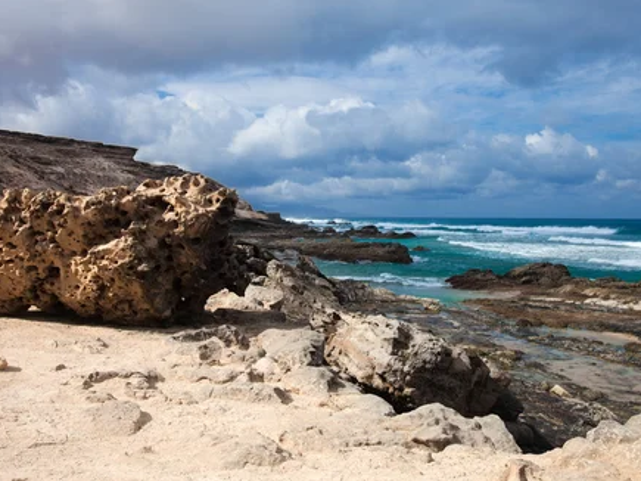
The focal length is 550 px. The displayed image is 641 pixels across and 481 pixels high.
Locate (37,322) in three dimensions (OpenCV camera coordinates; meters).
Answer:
(-4.04, 1.17, 7.96)

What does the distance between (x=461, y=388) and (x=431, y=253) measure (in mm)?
37896

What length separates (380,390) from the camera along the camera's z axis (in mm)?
6735

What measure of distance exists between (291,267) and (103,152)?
154 feet

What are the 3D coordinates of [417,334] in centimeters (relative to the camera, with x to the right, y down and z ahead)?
(127, 122, 712)

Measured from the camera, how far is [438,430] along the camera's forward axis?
15.7ft

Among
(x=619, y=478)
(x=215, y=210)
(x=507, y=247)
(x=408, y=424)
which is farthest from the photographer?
(x=507, y=247)

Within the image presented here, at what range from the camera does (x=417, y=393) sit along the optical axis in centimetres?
667

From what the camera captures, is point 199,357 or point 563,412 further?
point 563,412

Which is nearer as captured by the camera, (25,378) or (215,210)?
(25,378)

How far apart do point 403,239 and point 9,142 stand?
40.7 m

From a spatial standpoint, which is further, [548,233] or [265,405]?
[548,233]

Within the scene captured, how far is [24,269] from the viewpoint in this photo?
7885 millimetres

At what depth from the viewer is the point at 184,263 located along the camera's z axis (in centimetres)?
815

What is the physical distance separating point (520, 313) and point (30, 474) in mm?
16090

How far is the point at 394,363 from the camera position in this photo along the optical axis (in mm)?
6751

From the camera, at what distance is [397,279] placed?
27.8 m

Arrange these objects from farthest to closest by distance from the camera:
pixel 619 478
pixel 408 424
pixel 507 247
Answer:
pixel 507 247 > pixel 408 424 > pixel 619 478

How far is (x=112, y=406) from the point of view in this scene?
4.96 meters

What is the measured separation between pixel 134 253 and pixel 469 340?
340 inches

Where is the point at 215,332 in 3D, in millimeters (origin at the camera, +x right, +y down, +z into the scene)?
(-1432, 1263, 7584)

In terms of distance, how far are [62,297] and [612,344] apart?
12500mm

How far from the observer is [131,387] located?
5557 millimetres
